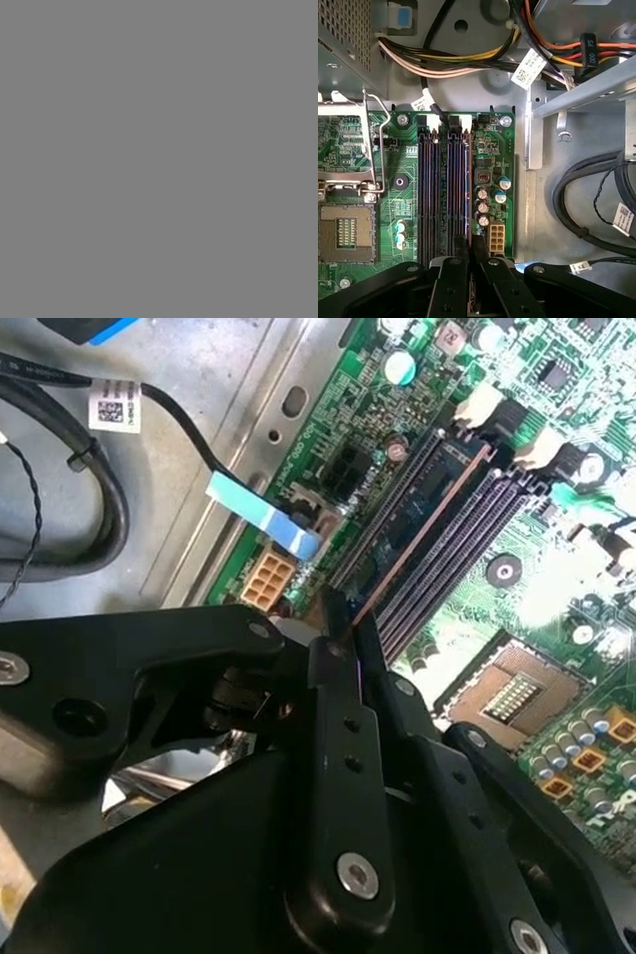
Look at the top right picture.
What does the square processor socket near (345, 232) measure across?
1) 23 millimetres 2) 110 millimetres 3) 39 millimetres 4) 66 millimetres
3
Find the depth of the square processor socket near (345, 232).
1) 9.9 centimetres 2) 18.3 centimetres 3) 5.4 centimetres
2
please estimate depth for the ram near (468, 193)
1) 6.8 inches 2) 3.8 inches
1
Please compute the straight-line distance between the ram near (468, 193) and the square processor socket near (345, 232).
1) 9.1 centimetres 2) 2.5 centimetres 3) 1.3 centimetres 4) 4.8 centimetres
1
